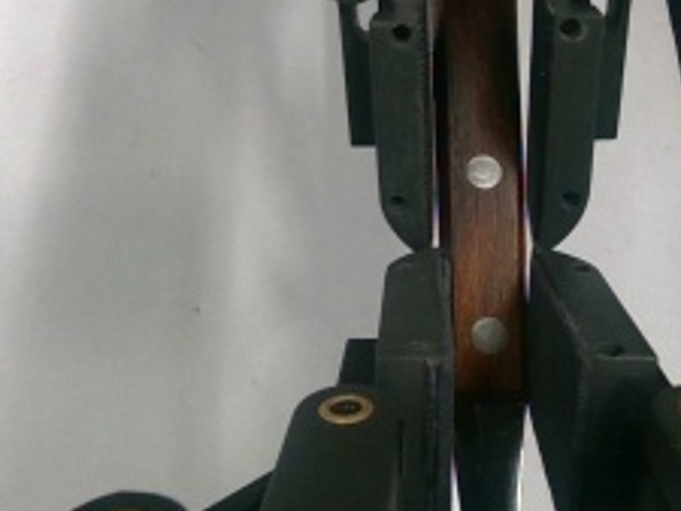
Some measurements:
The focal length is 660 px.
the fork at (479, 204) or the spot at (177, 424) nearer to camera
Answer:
the fork at (479, 204)
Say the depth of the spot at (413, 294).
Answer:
3.3 inches
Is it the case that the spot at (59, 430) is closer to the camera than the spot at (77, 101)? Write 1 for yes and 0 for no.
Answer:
1
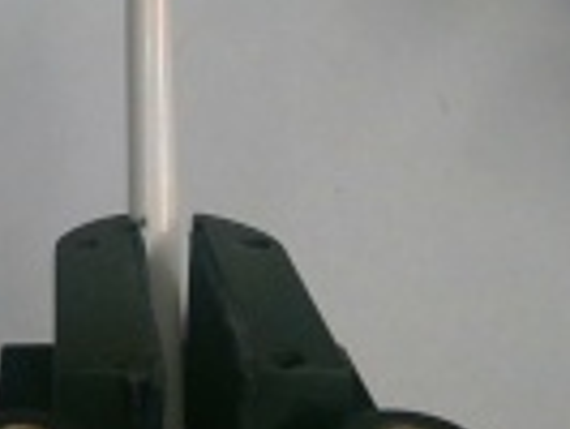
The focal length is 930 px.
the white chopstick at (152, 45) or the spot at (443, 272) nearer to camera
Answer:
the white chopstick at (152, 45)
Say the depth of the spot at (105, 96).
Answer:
7.0 inches
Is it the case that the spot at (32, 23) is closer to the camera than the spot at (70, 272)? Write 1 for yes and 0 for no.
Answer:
0
